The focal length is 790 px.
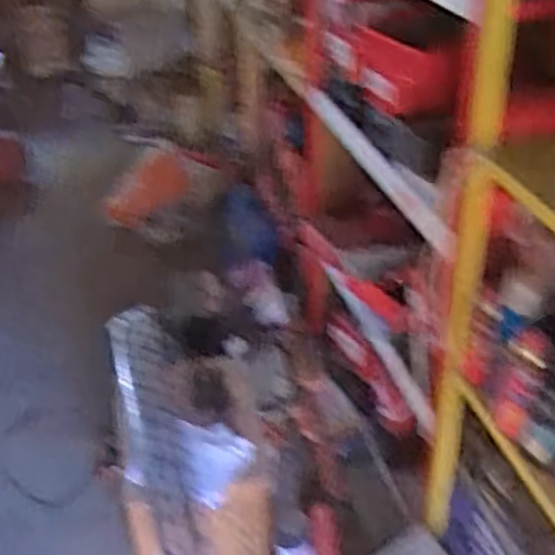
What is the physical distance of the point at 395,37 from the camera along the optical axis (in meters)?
1.270

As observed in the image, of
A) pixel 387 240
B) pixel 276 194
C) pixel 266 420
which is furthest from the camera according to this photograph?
pixel 276 194

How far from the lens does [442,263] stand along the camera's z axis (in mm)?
1282

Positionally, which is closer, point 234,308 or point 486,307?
point 486,307

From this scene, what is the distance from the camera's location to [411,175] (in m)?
1.271

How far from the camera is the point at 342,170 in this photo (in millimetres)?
1696

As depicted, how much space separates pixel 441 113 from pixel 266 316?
37.11 inches

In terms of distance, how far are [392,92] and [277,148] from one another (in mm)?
884

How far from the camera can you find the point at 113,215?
2.596 meters

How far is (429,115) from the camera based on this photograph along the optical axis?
1.244m

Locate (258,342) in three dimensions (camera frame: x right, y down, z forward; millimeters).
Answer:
(-48, 167, 2021)

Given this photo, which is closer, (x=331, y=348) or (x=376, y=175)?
(x=376, y=175)

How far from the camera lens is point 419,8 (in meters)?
1.135

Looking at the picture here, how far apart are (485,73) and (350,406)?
86.8cm

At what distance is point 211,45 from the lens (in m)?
2.561

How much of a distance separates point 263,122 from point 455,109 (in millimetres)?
1445

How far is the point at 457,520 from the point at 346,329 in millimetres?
629

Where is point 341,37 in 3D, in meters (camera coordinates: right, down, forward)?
(0.118, -0.444, 1.470)

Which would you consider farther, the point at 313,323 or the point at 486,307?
the point at 313,323

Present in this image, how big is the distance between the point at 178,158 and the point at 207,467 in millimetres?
1484

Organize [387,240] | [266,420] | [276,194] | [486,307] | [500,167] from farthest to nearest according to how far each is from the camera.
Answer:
[276,194], [266,420], [387,240], [486,307], [500,167]

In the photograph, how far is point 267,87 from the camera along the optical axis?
244.4cm

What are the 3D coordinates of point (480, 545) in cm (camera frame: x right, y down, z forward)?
(34.8, 46.1, 133.4)
